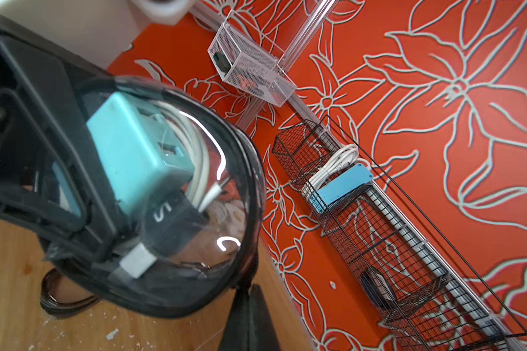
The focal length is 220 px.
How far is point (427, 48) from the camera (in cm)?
53.4
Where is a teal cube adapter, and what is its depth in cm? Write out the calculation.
Position in the image: (148, 165)
Endpoints: (106, 100), (163, 197)
Size in pixels = sqrt((163 - 106)**2 + (197 - 100)**2) = 113 px
Actual size ~ 4.2 cm
Depth = focal length * actual size / size in pixels = 220 * 4.2 / 113 = 8.2 cm
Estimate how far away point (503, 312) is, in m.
0.426
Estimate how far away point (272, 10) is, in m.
0.667
